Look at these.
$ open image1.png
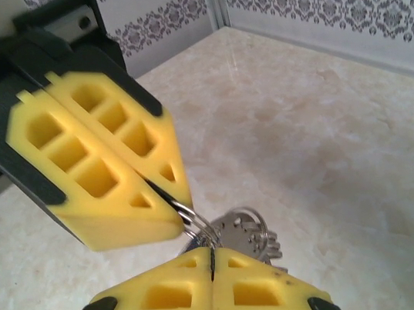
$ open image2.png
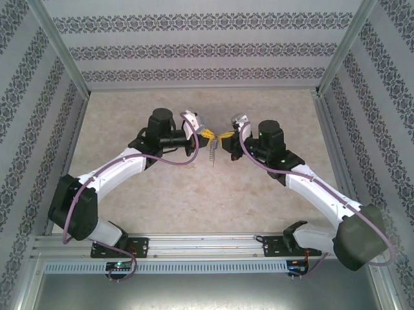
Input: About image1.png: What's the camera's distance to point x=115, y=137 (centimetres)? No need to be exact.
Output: about 10 cm
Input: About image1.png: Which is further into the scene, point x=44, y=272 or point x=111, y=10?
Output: point x=111, y=10
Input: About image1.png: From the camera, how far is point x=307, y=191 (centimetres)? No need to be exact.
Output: about 38 cm
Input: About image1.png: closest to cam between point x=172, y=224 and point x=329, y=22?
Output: point x=172, y=224
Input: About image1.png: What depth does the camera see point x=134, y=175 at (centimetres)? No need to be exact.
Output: about 10 cm
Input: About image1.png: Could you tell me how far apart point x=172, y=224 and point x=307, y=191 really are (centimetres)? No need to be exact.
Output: about 31 cm
